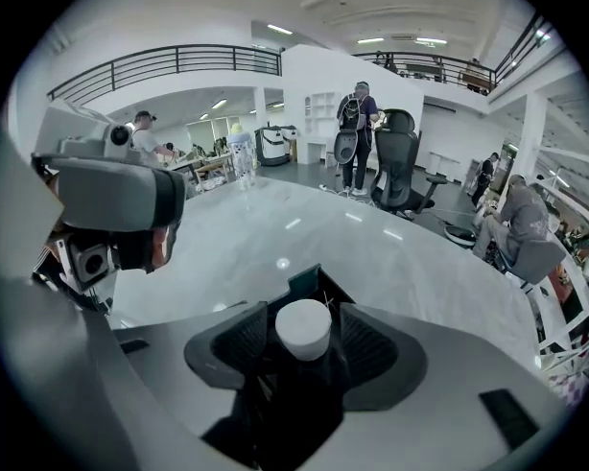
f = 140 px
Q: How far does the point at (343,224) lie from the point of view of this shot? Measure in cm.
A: Approximately 35.5 cm.
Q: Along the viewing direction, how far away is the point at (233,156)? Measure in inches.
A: Approximately 18.3 in.
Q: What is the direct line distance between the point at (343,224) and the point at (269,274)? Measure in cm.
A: Approximately 22.1 cm.
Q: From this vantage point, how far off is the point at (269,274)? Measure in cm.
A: Approximately 25.7 cm.
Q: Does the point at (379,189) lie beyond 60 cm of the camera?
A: Yes.
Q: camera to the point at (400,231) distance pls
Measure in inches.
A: Approximately 12.5 in.
